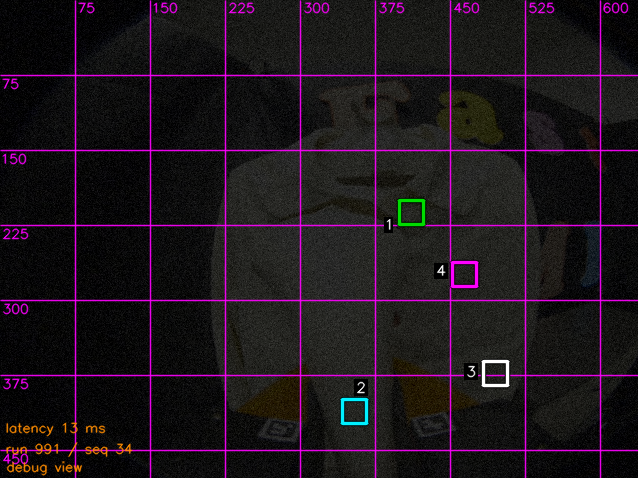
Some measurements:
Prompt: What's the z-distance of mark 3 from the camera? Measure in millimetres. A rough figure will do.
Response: approx. 186 mm

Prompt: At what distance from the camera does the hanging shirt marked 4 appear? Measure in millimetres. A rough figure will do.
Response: approx. 212 mm

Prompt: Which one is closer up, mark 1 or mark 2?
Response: mark 2

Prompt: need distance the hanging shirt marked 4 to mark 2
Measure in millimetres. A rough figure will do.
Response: approx. 196 mm

